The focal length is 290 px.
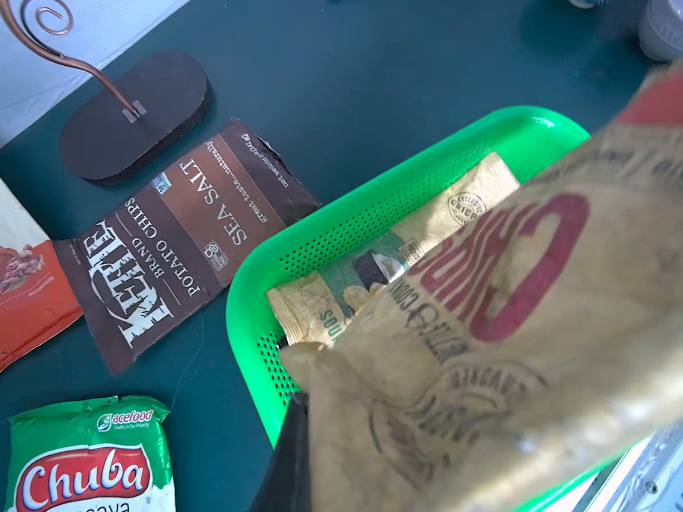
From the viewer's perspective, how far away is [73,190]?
1.133 feet

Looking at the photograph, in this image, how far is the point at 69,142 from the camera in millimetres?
338

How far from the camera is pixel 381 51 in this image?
40.6 cm

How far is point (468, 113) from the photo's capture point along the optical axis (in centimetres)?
39.6

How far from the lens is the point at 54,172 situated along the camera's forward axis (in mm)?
347

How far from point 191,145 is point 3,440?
39.0 centimetres

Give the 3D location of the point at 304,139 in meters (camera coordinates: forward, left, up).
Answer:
(0.376, 0.051, 0.146)

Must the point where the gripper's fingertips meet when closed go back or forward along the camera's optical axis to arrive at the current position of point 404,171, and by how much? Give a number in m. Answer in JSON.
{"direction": "forward", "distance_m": 0.174}

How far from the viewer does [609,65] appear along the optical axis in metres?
0.420

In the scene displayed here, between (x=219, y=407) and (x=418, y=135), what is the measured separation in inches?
15.62

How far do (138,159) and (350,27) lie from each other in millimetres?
341

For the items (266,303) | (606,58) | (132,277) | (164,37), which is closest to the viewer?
(266,303)

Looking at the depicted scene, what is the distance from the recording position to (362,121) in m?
0.385

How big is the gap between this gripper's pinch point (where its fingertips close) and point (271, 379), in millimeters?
162

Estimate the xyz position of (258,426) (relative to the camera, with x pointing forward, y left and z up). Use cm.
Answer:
(31.4, 9.3, -17.7)

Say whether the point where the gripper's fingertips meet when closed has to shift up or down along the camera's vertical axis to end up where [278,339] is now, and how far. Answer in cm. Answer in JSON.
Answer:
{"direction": "down", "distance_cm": 2.8}

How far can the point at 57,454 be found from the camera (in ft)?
0.870

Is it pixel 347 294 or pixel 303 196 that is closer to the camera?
pixel 347 294

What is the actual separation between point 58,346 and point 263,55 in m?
0.445

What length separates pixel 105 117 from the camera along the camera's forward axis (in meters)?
0.346

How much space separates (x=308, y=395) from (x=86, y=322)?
0.382 m

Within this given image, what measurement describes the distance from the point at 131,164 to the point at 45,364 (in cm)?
24.7

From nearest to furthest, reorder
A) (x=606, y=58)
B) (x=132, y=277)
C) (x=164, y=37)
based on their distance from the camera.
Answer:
(x=132, y=277) < (x=164, y=37) < (x=606, y=58)

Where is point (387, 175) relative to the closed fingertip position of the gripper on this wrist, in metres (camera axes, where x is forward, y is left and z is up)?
(0.172, -0.051, 0.118)

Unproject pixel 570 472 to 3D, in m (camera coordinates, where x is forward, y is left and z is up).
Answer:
(0.072, -0.051, -0.046)

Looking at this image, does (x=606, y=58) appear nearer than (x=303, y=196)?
No

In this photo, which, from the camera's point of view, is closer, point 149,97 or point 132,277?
point 132,277
